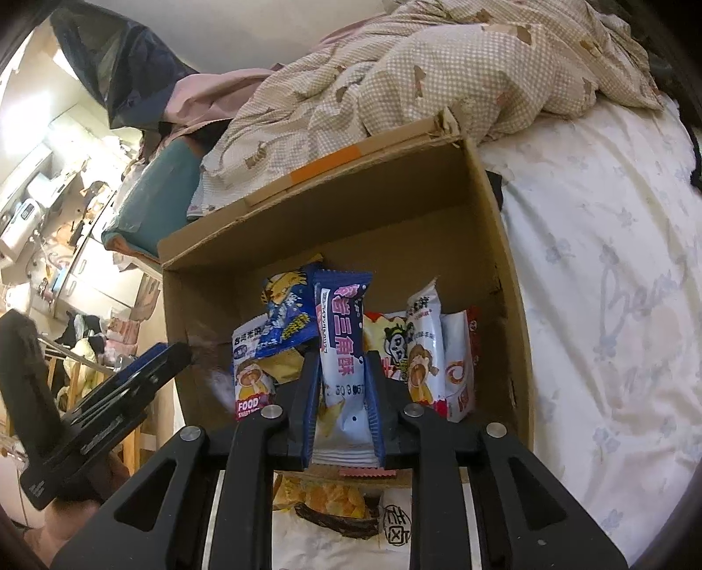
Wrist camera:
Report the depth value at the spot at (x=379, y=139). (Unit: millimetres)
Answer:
282 mm.
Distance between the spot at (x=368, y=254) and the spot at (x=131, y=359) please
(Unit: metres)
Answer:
1.806 m.
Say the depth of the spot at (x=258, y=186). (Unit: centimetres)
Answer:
52.7 cm.
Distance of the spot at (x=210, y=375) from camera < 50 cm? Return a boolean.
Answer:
True
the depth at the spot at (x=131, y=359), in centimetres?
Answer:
132.2 cm.
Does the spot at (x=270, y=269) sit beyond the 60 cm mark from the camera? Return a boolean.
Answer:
False
